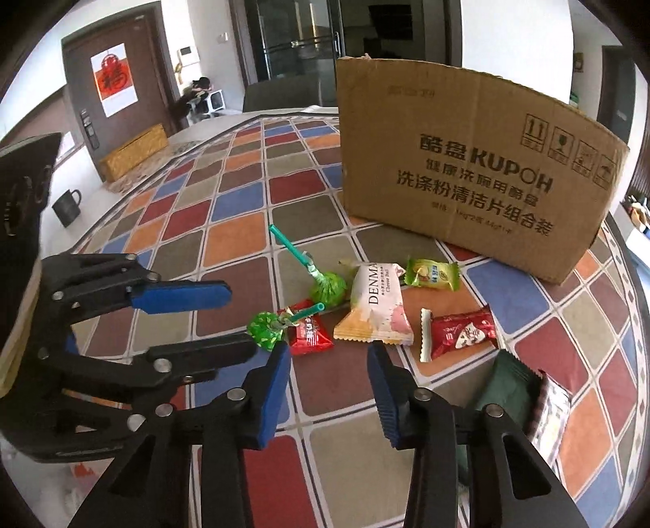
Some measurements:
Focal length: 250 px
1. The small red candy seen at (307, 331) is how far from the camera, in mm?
Approx. 153mm.
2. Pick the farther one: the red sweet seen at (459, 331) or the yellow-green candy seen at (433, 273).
The yellow-green candy.
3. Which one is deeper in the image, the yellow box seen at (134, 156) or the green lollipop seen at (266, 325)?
The yellow box.
